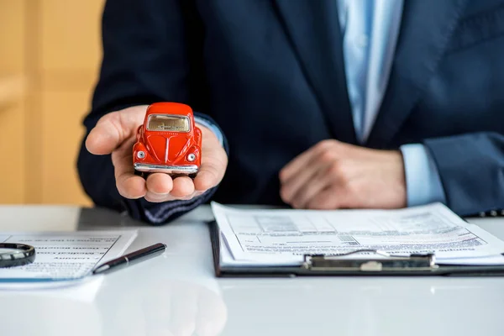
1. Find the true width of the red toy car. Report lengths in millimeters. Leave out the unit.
54
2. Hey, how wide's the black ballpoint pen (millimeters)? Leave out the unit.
9
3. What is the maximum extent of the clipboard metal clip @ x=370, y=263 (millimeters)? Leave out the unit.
100
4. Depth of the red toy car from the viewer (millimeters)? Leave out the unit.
834
